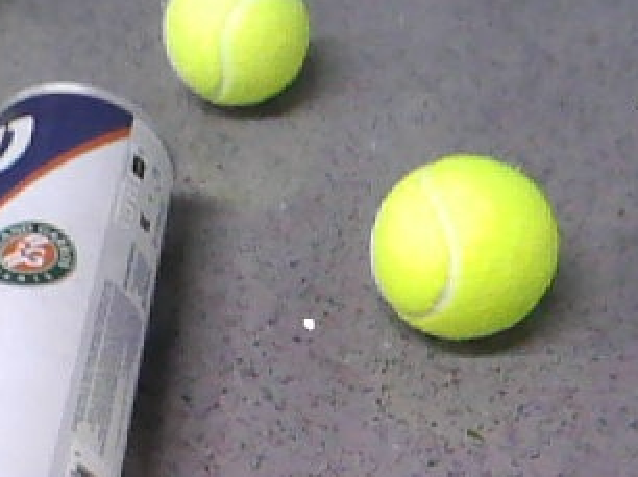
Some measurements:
With pixel x increasing to the right, is the tennis ball at (465,228)'s x-coordinate minus the image centre's x negative or positive? Return JSON.
=> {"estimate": "positive"}
To centre the tennis ball at (465,228), which direction would be counterproductive to pan, left or right? Return JSON.
=> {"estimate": "left"}
